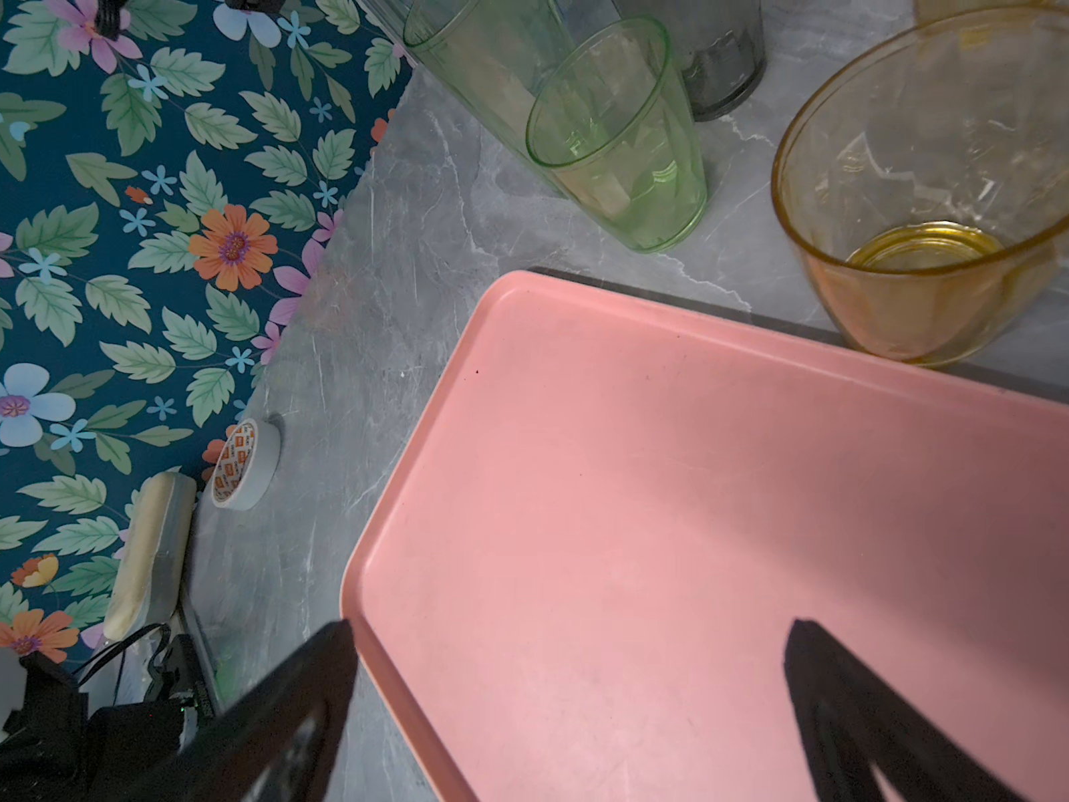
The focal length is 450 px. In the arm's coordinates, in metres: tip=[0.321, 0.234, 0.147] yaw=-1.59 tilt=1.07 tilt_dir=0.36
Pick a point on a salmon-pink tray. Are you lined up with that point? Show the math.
Salmon-pink tray: pixel (668, 480)
Where the gripper would land, going straight down: (734, 641)
Error right in the picture ≈ -0.019 m
Error up in the picture ≈ 0.069 m
Picture right, in the arm's axes = (cos(yaw), sin(yaw)) = (cos(-1.59), sin(-1.59)) = (-0.019, -1.000)
Picture up, in the arm's axes = (-sin(yaw), cos(yaw)) = (1.000, -0.019)
Move = error right · picture right + error up · picture up = -0.019 · (-0.019, -1.000) + 0.069 · (1.000, -0.019) = (0.069, 0.018) m
Goal = tip + move = (0.321, 0.234) + (0.069, 0.018) = (0.390, 0.252) m
Distance to move = √(0.069² + 0.018²) = 0.071 m
Lined up (within 0.02 m)? 0.071 ≥ 0.02, so no
